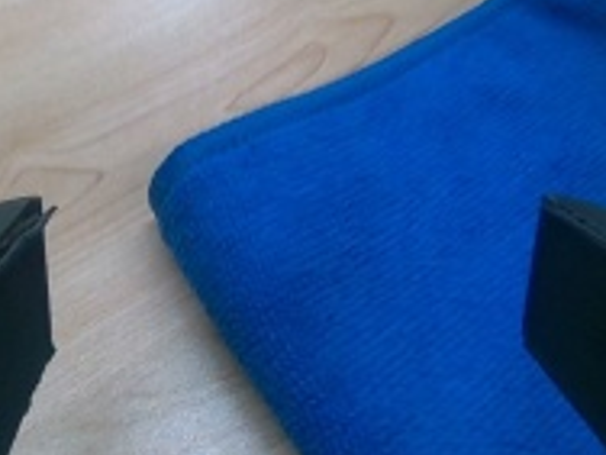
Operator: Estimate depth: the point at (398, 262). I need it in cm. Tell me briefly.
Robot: The distance between the lens and the point at (398, 262) is 15.8 cm.
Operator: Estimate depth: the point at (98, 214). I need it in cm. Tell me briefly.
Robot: The distance between the lens and the point at (98, 214) is 16.0 cm.
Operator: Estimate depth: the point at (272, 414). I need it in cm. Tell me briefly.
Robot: The distance between the lens and the point at (272, 414) is 14.0 cm.
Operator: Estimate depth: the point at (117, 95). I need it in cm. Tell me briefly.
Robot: The distance between the lens and the point at (117, 95) is 17.8 cm.
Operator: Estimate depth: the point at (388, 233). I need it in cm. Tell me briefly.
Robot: The distance between the lens and the point at (388, 233) is 16.4 cm.
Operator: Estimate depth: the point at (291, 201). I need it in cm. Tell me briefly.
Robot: The distance between the lens and the point at (291, 201) is 16.0 cm.
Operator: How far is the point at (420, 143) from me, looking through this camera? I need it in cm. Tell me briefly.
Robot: The point at (420, 143) has a depth from the camera of 17.9 cm.
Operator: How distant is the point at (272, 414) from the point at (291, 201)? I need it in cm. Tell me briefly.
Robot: The point at (291, 201) and the point at (272, 414) sit about 4.7 cm from each other.
